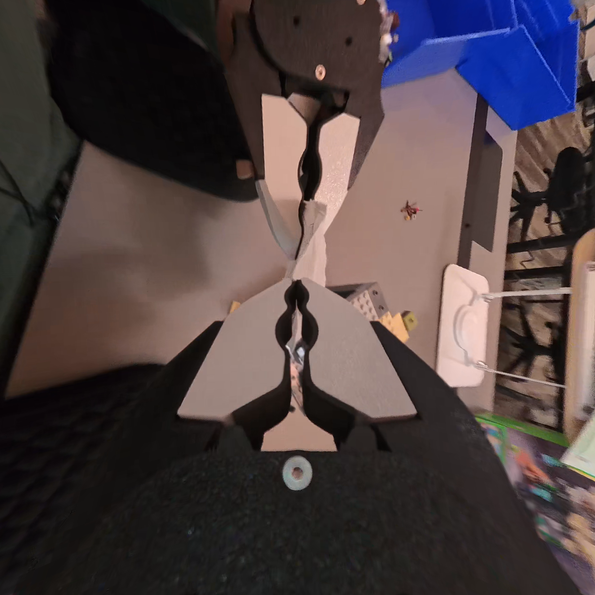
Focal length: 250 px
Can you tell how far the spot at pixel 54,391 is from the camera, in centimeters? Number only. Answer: 19
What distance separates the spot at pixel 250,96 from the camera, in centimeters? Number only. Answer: 13
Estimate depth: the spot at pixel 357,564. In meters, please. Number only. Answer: 0.04
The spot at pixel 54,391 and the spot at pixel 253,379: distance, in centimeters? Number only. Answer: 21
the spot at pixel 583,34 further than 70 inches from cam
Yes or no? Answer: yes
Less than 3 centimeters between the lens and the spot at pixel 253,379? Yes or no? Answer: no
